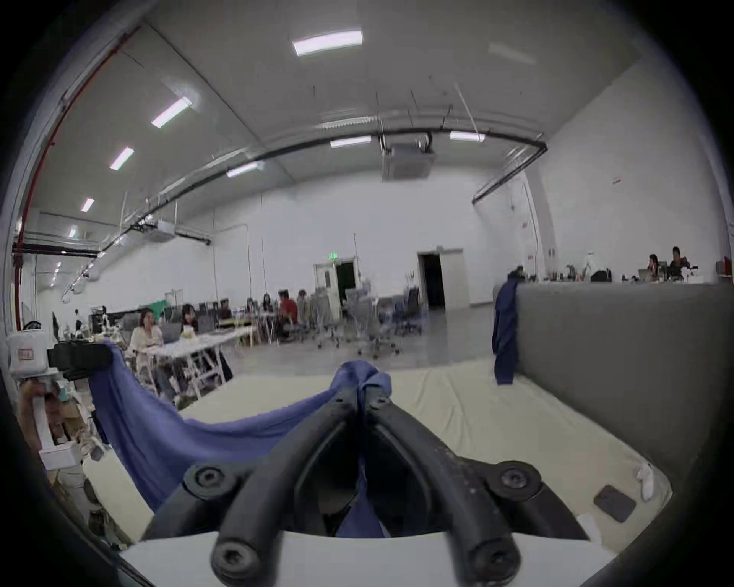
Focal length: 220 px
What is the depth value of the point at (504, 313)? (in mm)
1073
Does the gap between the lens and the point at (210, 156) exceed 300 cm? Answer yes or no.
yes
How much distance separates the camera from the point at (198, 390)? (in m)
1.316
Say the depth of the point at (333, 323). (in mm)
4310
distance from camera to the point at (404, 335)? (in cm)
455.1
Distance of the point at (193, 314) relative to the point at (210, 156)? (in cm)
491.2
